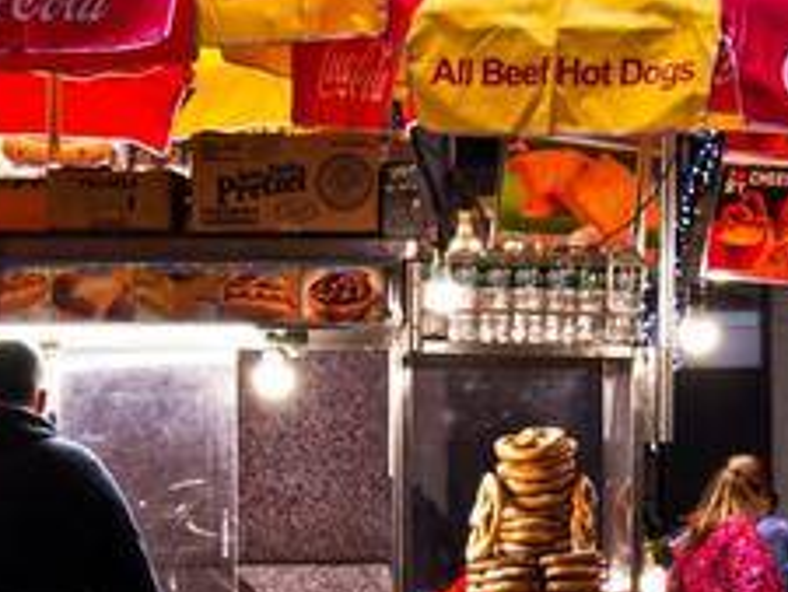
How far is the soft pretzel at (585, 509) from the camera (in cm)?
910.2
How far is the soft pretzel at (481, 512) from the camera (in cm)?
909.4
